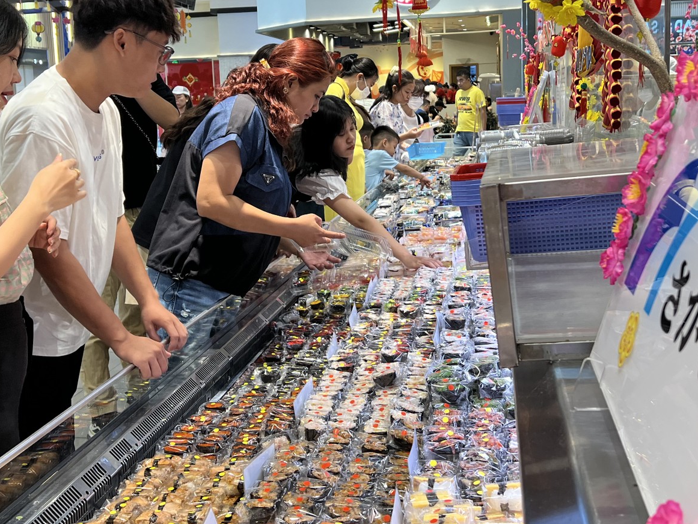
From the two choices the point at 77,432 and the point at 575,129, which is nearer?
the point at 77,432

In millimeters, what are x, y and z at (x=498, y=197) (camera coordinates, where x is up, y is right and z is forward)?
(120, 274, 1498)

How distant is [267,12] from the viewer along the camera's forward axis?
1574cm

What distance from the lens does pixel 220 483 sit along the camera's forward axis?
168cm

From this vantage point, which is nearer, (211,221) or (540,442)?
(540,442)

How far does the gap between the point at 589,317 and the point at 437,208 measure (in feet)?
13.0

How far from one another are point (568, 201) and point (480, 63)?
19.5 meters

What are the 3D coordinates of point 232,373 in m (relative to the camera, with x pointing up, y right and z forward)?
(-0.31, -0.32, 2.30)

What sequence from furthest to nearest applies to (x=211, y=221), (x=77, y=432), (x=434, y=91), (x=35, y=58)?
(x=434, y=91) → (x=35, y=58) → (x=211, y=221) → (x=77, y=432)

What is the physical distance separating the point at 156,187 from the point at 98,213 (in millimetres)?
876

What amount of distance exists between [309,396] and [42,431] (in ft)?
2.56

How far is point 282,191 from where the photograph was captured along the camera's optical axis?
9.62 feet

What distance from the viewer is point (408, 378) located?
227cm

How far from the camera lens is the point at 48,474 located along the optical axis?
154 cm

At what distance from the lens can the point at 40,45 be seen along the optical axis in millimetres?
11007

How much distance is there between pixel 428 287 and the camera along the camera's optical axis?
10.7ft

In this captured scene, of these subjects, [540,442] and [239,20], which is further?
[239,20]

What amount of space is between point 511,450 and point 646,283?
81cm

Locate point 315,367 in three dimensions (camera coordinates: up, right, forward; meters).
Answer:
(-0.30, -0.09, 2.36)

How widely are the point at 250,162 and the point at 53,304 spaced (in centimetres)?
84

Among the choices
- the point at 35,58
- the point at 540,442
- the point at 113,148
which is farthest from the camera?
the point at 35,58

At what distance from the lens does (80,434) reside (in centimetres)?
167

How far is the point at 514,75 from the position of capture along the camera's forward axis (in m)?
12.1
